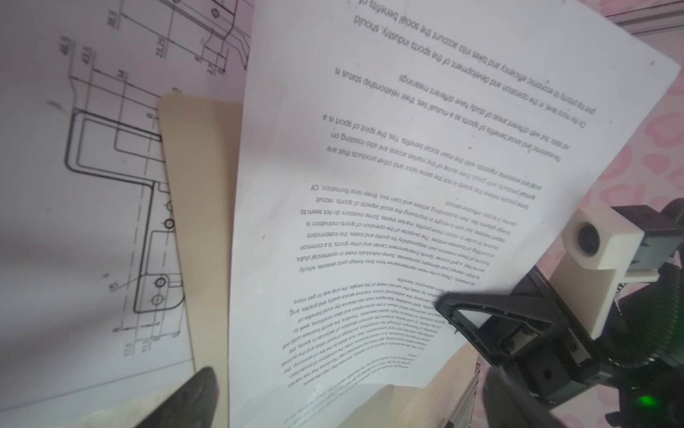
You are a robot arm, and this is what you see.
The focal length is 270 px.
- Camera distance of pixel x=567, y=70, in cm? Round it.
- Its depth is about 14 cm.
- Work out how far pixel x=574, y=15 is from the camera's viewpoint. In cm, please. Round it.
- Looks like 13 cm.
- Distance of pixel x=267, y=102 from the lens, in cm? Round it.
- Estimated at 13 cm.
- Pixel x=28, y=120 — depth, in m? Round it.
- That's 0.08 m.
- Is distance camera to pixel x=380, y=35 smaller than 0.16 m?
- Yes
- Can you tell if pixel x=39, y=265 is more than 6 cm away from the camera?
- Yes
